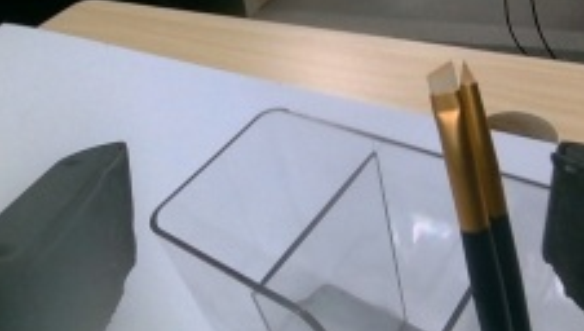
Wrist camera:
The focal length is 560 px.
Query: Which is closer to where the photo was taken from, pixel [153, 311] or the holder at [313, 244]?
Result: The holder at [313, 244].
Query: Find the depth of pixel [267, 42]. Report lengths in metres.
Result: ~0.484 metres.
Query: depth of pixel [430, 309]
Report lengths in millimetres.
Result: ~214 millimetres.
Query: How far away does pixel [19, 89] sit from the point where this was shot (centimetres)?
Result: ~48.2 centimetres.
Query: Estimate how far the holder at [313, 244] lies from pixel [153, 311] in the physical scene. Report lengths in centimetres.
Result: ~14.1 centimetres.
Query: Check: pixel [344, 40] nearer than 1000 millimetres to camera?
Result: Yes.
